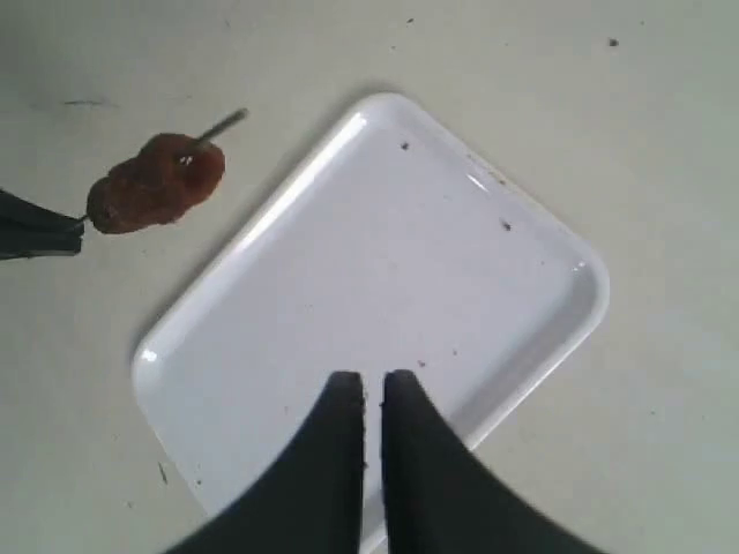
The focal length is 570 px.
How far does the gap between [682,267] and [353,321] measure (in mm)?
173

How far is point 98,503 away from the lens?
37.8 cm

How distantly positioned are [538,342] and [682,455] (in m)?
0.080

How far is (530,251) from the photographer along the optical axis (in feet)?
1.000

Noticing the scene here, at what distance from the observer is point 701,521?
0.257 m

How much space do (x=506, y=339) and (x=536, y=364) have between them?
0.063 feet

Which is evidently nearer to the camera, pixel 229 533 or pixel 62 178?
pixel 229 533

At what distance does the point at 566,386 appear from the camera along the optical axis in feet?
0.942

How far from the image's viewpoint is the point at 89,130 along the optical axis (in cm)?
44.5

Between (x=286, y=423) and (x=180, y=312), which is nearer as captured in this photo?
(x=286, y=423)

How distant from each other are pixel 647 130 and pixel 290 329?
226 millimetres

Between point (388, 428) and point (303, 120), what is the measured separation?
307 millimetres

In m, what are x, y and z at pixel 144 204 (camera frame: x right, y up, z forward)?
(-0.097, 0.022, 0.249)

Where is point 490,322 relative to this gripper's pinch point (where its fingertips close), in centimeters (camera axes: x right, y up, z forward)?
(6.4, -0.3, 18.6)

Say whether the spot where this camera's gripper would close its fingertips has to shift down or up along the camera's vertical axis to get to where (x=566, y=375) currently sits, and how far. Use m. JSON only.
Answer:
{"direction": "down", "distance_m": 0.027}

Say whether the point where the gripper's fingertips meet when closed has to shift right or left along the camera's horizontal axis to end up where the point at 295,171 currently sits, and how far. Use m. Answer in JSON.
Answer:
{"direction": "left", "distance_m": 0.048}

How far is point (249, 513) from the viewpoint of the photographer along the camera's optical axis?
6.9 centimetres

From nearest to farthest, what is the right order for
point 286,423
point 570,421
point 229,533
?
point 229,533 → point 570,421 → point 286,423

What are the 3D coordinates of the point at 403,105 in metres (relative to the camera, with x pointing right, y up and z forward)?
(0.022, 0.090, 0.343)

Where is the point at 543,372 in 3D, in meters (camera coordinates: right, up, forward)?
(0.087, -0.058, 0.284)

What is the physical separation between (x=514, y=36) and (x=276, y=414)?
263mm

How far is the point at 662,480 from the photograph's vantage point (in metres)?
0.266

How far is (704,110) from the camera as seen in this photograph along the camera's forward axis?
28.6 centimetres

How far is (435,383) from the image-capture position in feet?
1.017

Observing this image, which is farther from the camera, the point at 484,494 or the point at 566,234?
the point at 566,234

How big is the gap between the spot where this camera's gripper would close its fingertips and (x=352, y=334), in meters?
0.214

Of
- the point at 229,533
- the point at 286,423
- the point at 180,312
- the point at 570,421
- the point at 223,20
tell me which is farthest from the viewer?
the point at 223,20
